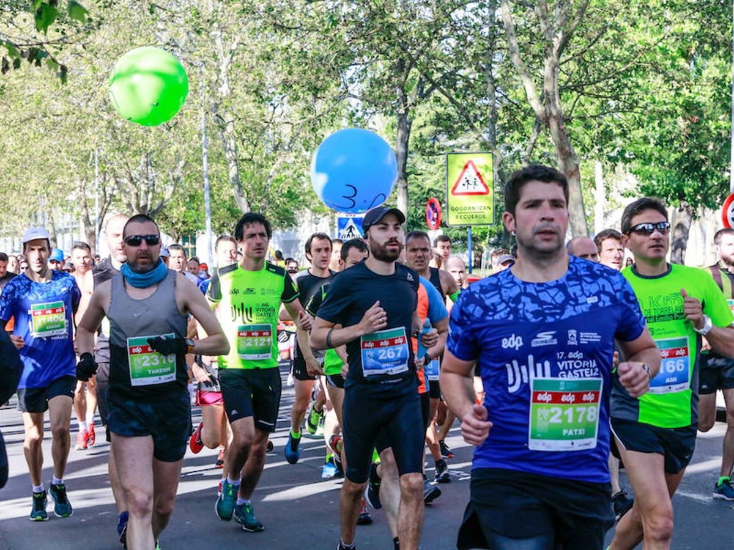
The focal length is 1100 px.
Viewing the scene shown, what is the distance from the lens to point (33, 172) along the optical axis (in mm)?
43998

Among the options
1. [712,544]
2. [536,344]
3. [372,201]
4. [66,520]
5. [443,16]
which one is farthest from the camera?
[443,16]

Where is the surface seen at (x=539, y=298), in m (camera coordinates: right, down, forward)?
(0.60, 0.08, 3.82)

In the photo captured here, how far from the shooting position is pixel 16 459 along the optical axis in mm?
11598

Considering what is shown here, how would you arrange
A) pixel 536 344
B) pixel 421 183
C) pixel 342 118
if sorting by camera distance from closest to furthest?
1. pixel 536 344
2. pixel 342 118
3. pixel 421 183

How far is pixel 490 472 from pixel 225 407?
4.33 meters

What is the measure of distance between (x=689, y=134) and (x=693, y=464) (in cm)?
1796

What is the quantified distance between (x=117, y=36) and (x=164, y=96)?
87.8 feet

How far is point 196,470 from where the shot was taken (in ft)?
34.1

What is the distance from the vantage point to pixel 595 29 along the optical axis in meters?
21.8

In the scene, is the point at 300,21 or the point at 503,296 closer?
the point at 503,296

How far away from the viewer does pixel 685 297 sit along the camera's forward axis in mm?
5707

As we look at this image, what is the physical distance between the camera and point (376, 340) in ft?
21.5

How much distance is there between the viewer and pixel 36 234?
8.69 m

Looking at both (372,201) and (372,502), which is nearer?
(372,502)

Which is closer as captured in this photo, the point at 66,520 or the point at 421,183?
the point at 66,520

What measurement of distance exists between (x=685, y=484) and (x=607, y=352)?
18.5 feet

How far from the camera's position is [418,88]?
2460 cm

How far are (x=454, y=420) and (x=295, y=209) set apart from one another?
57865mm

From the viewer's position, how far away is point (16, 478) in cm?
1031

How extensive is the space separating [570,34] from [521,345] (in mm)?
14227

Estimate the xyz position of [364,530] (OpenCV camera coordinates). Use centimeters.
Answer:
(-2, 180, 773)

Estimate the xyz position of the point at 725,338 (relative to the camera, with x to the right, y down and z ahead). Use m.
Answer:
(1.86, 0.33, 5.71)
